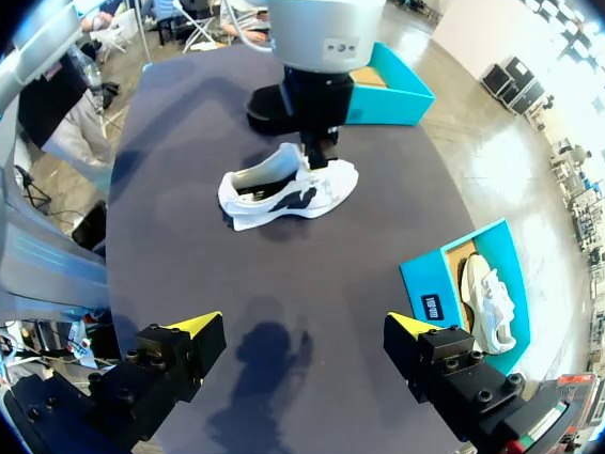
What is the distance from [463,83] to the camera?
2.72 metres

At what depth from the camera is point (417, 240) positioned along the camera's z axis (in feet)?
1.62

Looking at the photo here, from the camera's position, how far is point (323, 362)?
37.3cm

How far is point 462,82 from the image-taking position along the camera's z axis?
2731mm

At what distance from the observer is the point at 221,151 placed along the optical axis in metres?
0.50

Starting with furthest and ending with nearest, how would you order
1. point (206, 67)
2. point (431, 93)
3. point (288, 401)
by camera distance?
point (206, 67) → point (431, 93) → point (288, 401)

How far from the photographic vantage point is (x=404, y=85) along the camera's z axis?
0.62m

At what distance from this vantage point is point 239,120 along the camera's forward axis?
0.54 meters

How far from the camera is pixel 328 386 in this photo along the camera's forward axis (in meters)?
0.36

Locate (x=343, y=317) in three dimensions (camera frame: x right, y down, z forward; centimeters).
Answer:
(8.0, 17.7, 41.0)

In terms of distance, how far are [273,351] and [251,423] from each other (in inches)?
6.72

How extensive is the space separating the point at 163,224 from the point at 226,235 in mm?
149

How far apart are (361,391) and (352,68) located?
521 millimetres

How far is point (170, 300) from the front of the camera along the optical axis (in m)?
0.37

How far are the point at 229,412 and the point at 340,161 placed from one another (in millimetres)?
567

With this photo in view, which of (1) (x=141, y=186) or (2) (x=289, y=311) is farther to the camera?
(1) (x=141, y=186)

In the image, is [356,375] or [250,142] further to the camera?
[250,142]

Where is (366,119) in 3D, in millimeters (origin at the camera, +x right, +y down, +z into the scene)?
(181, -311, 575)

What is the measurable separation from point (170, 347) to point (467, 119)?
3.52 metres

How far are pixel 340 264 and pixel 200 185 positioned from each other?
34.8cm

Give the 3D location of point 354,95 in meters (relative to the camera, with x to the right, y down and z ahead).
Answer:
(0.127, -0.327, 0.480)

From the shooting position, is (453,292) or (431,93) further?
(431,93)

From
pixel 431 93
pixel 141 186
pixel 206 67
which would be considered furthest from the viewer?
pixel 206 67
